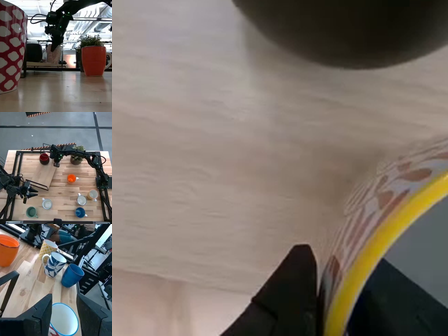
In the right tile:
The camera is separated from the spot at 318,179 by 17.9 centimetres.
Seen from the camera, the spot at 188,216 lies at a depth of 17.7 centimetres.
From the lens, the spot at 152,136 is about 18.0 centimetres away.
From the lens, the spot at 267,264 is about 17.6 centimetres away.
